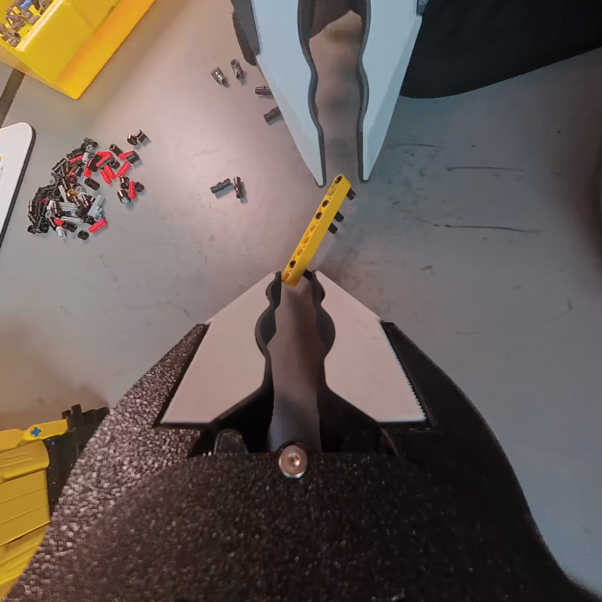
In this photo, of the grey table at pixel (456, 293) and the yellow bin at pixel (65, 42), the one closer to the camera is the grey table.
From where the picture was taken, the yellow holed beam at pixel (317, 224) is about 0.14 m away.
Going straight from the white board at pixel (13, 169) to the yellow holed beam at pixel (317, 224) covers 0.34 m.
The white board at pixel (13, 169) is at a depth of 0.26 m.
Measured from the camera, the spot at pixel (129, 67) is 0.26 m away.
Depth comparison of the spot at pixel (254, 293) and the spot at pixel (219, 299): the farther is the spot at pixel (219, 299).
The depth gap between the spot at pixel (124, 435) and the farther spot at pixel (200, 180) is 0.14 m.
Measured from the camera, the spot at pixel (28, 39) is 0.22 m away.
